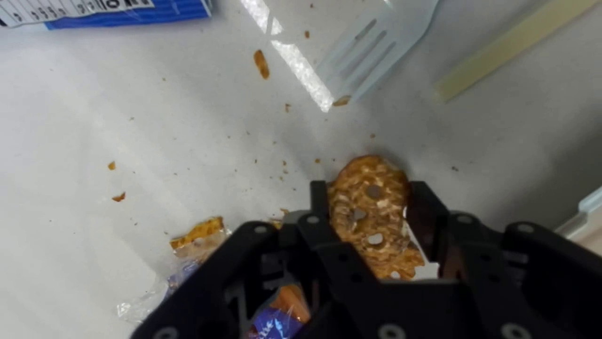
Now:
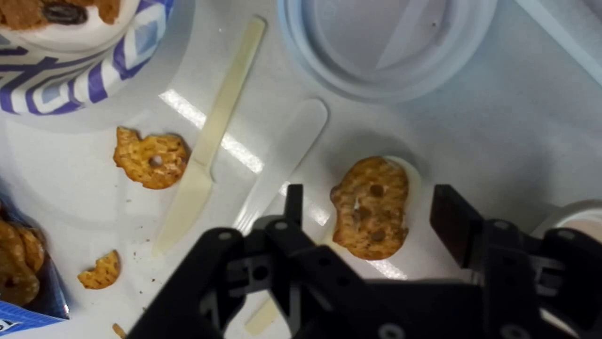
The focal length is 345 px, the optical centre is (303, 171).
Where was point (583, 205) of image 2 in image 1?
out of view
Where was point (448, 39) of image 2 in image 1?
out of view
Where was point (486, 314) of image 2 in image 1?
on the gripper
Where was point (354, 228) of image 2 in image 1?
moved
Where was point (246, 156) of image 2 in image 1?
out of view
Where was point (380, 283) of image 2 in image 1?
on the gripper
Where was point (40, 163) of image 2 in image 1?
out of view
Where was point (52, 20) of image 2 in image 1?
out of view
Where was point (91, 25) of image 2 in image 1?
out of view
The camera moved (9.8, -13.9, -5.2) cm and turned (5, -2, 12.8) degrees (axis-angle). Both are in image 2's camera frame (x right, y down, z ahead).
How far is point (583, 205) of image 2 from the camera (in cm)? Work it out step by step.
In image 1: out of view, so can't triangulate
Depth ≈ 15.4 cm
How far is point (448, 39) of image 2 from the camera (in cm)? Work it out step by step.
In image 1: out of view, so can't triangulate
Depth ≈ 15.9 cm
